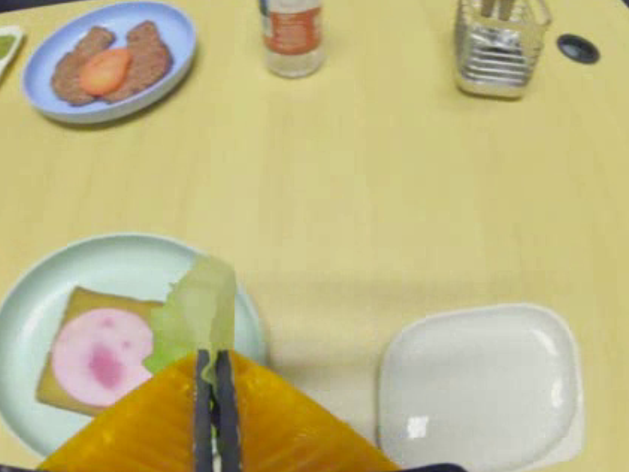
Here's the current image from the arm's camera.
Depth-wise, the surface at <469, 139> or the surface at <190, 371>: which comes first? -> The surface at <190, 371>
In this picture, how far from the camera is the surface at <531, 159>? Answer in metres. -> 0.407 m
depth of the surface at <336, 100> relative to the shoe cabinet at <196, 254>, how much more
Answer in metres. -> No shoe cabinet in this image
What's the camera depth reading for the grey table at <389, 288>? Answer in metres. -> Grey table not visible
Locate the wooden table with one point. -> <375, 184>
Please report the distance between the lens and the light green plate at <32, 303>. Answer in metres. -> 0.318 m
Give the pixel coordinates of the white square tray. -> <480, 386>
